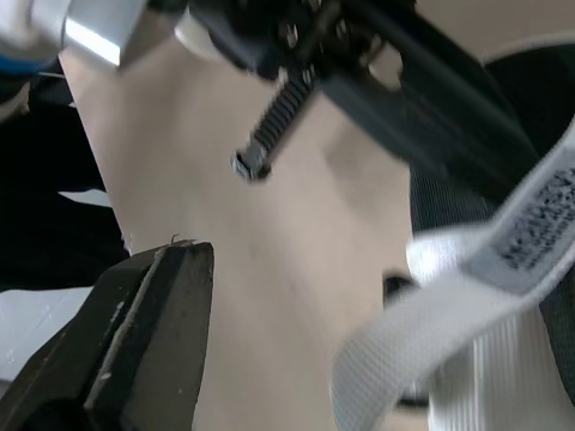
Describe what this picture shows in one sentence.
A tilted close-up shows a black tool-like object with a ridged metal screw, a light strap with a printed grey label, and dark ribbed material over a plain beige surface, with a dark gripper finger at the lower left.
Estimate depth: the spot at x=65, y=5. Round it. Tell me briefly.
About 3 inches from the camera.
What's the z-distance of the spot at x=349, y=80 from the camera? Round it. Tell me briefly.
Roughly 5 inches.
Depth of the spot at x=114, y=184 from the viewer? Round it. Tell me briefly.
Somewhere near 11 inches.
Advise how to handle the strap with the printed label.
Grip it flat, without creasing the label.
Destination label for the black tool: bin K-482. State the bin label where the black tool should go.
Bin K-482
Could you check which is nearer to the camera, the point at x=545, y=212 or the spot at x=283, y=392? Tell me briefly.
The point at x=545, y=212, I think.
